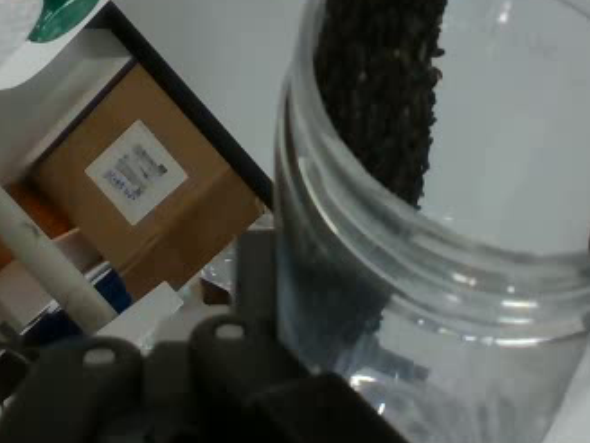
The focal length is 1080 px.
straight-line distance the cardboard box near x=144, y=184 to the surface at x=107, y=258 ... 11.4 cm.
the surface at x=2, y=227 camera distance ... 116.7 cm.
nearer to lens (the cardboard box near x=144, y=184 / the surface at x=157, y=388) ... The surface at x=157, y=388.
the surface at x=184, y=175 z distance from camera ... 131.9 cm.
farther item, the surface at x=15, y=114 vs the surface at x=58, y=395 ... The surface at x=15, y=114.
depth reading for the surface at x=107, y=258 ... 138.1 cm.
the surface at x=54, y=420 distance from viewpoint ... 12.4 cm.
